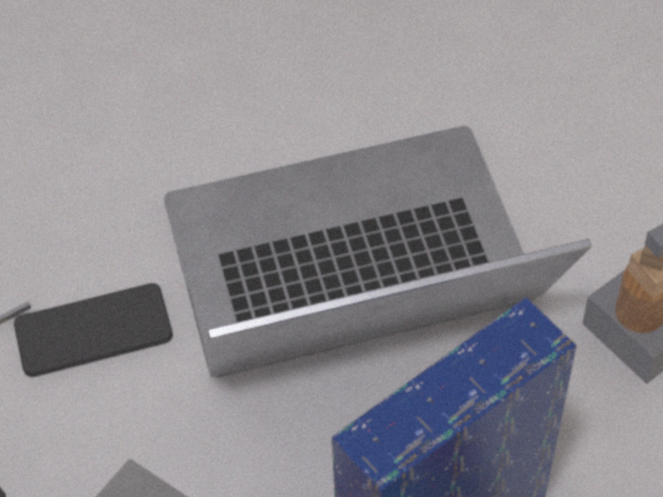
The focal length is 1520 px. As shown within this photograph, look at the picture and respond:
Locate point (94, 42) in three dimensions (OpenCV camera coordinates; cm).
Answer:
(-27.1, -23.6, 174.6)

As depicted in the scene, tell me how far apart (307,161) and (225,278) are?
17.2 cm

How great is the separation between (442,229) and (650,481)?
0.339 metres

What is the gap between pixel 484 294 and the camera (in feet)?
4.658

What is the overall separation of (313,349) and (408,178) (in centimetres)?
23.9

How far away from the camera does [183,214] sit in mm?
1585

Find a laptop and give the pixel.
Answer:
[351,250]

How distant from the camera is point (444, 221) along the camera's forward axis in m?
1.571

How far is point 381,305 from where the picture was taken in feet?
4.376

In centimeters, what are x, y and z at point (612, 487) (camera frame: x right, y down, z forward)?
(26.2, 22.3, 140.5)

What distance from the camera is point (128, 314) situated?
1.520 metres

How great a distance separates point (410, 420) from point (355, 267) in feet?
1.387

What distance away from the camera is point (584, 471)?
1.415 metres

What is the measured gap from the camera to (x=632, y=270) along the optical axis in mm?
1406

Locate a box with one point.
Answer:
[453,451]

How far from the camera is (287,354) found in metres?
1.460
